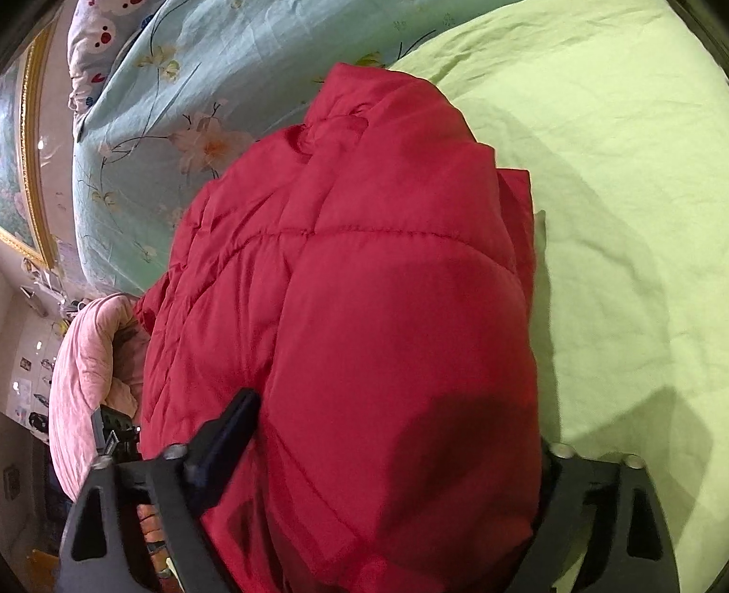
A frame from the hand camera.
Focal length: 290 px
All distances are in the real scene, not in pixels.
Query: Kindly provide the distance between the spot at pixel (405, 66) and the spot at pixel (582, 399).
Result: About 26.0 centimetres.
Query: Tell me the distance between the camera and the spot at pixel (137, 174).
Result: About 28.6 centimetres.
Query: Nearer to camera: the spot at pixel (481, 106), or the spot at pixel (582, 399)?
Result: The spot at pixel (582, 399).
Query: Is the gap between the camera and the spot at pixel (589, 383) smaller than 4 centimetres? Reply YES or NO.
Result: NO.
Query: Quick one: the spot at pixel (356, 81) or the spot at pixel (405, 66), which is farther out from the camera?
Result: The spot at pixel (405, 66).
Query: how far apart the spot at pixel (567, 140) and the spot at pixel (481, 106)
Result: About 7.3 centimetres.
Query: Estimate depth: the spot at pixel (567, 140).
Result: About 10.4 centimetres.
Query: Distance between the spot at pixel (589, 383) and the spot at pixel (137, 174) please
Result: About 48.7 centimetres.
